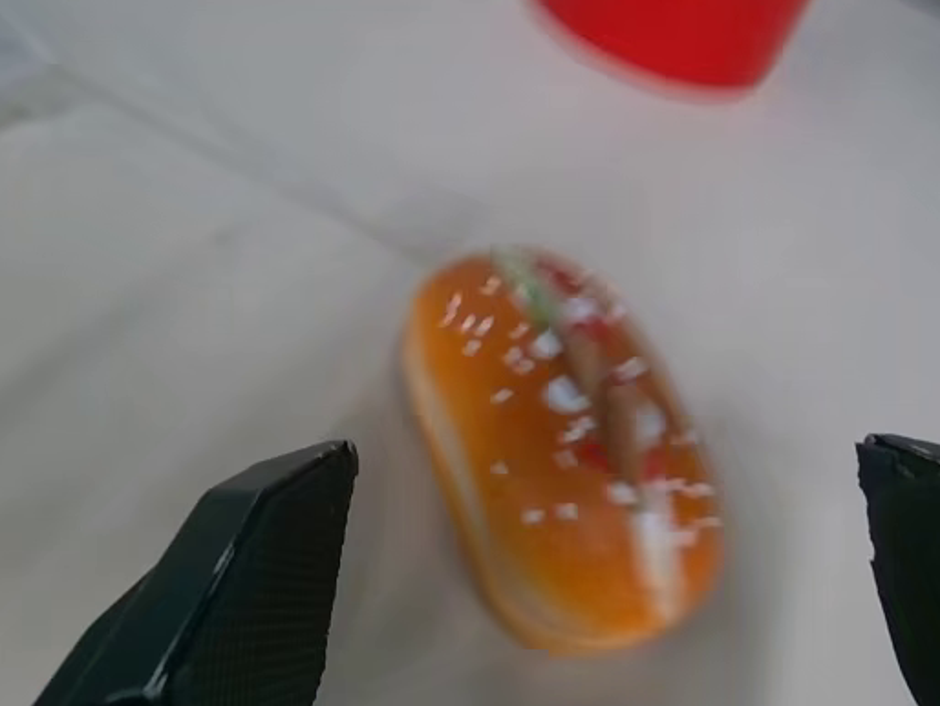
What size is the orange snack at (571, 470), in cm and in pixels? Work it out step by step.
Actual span ≈ 7.8 cm
Opposite edges: (495, 254), (633, 642)
Apparent span = √((633 - 495)² + (642 - 254)²) = 412 px
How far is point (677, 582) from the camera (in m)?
0.121
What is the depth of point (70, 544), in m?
0.118
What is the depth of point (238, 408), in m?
0.144
